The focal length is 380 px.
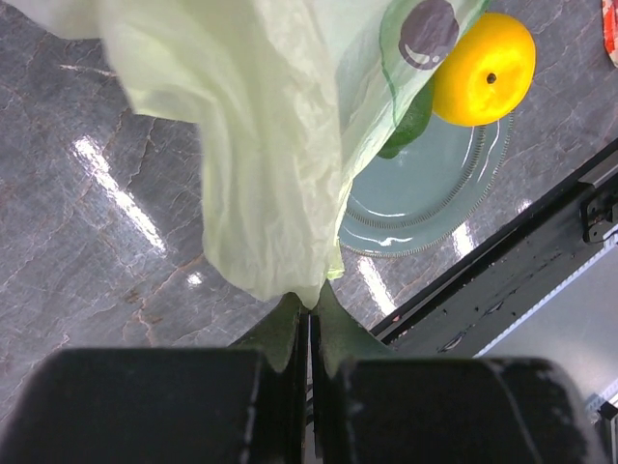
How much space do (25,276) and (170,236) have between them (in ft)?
0.314

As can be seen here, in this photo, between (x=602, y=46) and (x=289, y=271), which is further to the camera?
(x=602, y=46)

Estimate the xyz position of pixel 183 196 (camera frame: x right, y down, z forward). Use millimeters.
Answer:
(-95, -27, 274)

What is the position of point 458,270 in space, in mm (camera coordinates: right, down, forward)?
(163, 42, 427)

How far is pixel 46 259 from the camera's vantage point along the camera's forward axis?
252 mm

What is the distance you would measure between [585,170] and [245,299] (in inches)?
17.04

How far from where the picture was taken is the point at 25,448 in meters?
0.029

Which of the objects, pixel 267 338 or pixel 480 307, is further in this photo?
pixel 480 307

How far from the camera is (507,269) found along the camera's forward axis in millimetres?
456

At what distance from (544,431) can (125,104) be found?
0.269 metres

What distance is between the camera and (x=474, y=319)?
46.1cm

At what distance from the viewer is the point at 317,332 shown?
0.303 ft

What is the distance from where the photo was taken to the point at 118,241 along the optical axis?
0.267m

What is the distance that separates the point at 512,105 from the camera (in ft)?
0.889

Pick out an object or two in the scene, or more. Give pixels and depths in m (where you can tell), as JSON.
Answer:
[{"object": "black base rail", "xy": [521, 270], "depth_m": 0.467}, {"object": "hanging film", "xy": [261, 146]}]

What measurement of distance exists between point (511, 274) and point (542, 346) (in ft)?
0.571

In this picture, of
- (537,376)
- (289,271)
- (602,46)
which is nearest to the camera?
(537,376)

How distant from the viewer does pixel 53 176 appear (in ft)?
0.779
